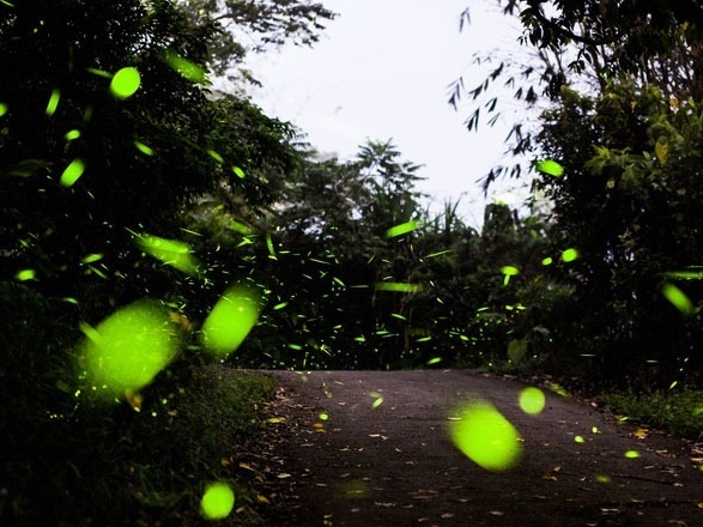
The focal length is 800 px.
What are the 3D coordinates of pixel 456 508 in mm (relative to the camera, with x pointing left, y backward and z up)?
(-643, -4852, -1499)

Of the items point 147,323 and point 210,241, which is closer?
point 147,323

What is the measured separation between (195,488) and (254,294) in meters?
10.2

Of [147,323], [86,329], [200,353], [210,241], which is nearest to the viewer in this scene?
[86,329]

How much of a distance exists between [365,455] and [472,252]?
37.2 feet

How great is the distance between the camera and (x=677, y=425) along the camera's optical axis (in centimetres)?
742

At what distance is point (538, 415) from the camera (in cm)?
834

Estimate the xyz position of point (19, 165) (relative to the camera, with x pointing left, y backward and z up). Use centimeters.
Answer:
(197, -467, 58)

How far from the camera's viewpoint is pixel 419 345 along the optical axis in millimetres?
16751

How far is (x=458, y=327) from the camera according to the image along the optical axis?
1642 centimetres

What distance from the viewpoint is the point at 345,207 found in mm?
17900

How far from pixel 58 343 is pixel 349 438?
2.90m

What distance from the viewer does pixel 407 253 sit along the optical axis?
17.1 metres

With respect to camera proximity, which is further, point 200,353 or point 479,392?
point 479,392

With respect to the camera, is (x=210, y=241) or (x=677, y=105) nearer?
(x=677, y=105)

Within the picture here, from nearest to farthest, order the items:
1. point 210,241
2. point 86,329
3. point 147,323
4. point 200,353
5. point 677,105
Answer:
point 86,329, point 147,323, point 200,353, point 677,105, point 210,241

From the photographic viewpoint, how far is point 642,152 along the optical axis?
395 inches

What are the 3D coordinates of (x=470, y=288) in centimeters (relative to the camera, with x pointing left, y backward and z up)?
(-243, -1649, -51)

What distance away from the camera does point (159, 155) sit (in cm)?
631

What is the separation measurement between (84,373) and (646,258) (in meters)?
6.91

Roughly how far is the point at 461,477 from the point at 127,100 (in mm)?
3874

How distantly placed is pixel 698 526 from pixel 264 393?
536 cm

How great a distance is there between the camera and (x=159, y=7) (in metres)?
6.59
